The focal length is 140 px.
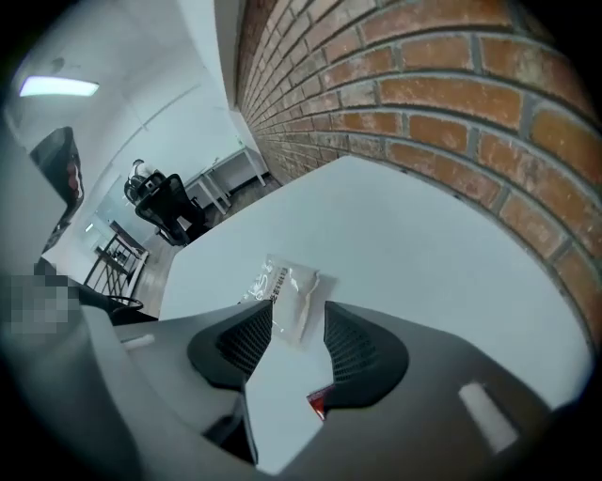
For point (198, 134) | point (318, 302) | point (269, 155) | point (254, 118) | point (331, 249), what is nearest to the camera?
point (318, 302)

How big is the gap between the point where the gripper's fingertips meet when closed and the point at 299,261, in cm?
8.7

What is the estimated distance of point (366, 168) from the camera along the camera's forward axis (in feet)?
0.929

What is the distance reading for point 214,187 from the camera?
205.5cm

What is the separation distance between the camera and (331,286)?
6.12 inches

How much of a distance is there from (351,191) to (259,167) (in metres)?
2.567

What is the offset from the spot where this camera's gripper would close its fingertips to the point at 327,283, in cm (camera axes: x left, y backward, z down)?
(-3.9, -5.3, 0.1)

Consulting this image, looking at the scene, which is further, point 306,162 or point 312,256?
point 306,162

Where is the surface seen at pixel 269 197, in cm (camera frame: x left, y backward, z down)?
(7.5, -33.0, -9.4)

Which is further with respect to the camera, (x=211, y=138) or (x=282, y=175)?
(x=211, y=138)

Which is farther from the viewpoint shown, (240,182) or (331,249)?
(240,182)

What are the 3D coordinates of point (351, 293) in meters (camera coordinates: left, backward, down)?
(-0.055, -0.142, 0.062)

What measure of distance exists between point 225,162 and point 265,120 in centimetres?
128.9

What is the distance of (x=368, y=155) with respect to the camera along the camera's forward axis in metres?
0.299

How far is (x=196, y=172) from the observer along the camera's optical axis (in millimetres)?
2029

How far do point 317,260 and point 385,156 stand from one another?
0.272 meters

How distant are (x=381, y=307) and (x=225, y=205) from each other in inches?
105.87

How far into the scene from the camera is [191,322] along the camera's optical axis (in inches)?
2.36

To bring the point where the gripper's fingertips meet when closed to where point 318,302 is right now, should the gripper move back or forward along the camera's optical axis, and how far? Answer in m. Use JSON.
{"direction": "forward", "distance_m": 0.043}

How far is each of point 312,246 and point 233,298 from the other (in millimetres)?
139

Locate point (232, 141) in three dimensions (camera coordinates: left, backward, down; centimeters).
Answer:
(113.7, -197.9, -160.8)

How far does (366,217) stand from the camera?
0.649ft

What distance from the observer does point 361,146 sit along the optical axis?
299 millimetres

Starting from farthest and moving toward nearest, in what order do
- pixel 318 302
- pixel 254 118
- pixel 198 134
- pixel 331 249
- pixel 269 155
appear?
pixel 198 134, pixel 269 155, pixel 254 118, pixel 331 249, pixel 318 302

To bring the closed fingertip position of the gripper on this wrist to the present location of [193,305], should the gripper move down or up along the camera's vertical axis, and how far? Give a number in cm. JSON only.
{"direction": "down", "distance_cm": 6.7}

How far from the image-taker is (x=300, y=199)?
28.3cm

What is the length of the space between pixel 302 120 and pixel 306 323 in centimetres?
64.5
